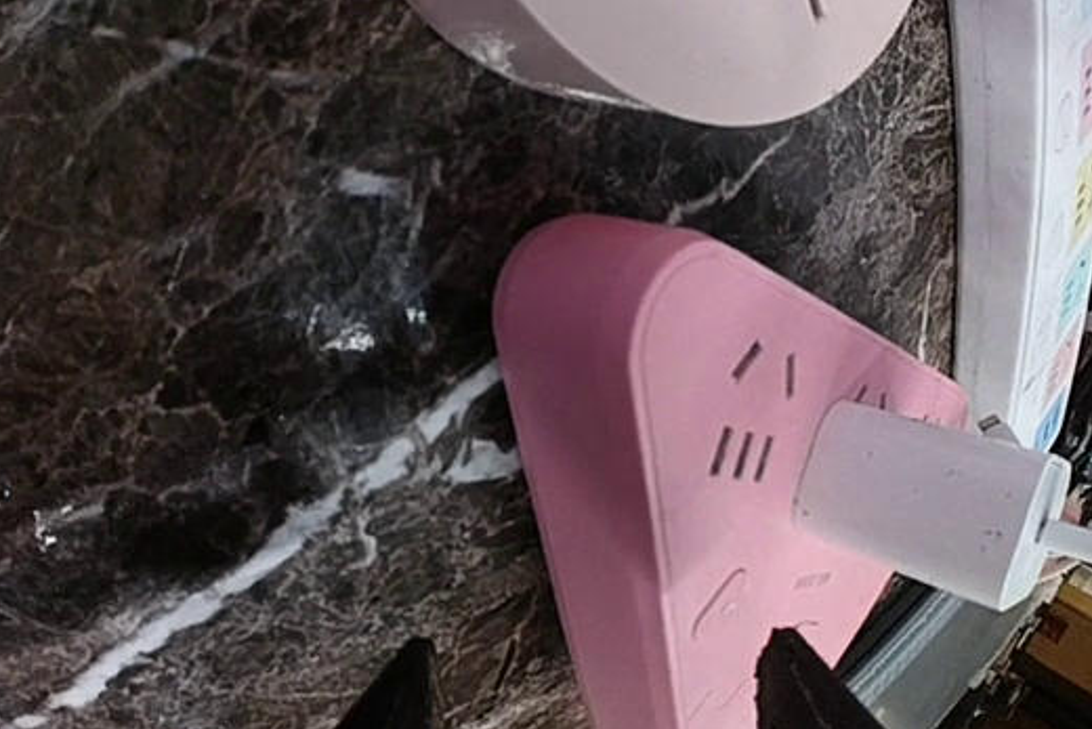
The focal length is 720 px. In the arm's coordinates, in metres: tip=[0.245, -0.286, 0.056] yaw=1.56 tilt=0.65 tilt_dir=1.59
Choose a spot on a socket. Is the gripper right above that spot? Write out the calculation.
Socket: at (673, 372)
Going straight down, the gripper lands at: (458, 516)
Offset right in the image ≈ 0.019 m
Offset up in the image ≈ 0.038 m
Image right, in the arm's axes = (cos(yaw), sin(yaw)) = (cos(1.56), sin(1.56)) = (0.011, 1.000)
Image up, in the arm's axes = (-sin(yaw), cos(yaw)) = (-1.000, 0.011)
Move = offset right × image right + offset up × image up = 0.019 × (0.011, 1.000) + 0.038 × (-1.000, 0.011) = (-0.038, 0.019) m
Target = tip + move = (0.245, -0.286) + (-0.038, 0.019) = (0.207, -0.267) m
Distance to move = √((-0.038)² + 0.019²) = 0.042 m
Lined up (within 0.02 m)? 0.042 ≥ 0.02, so no
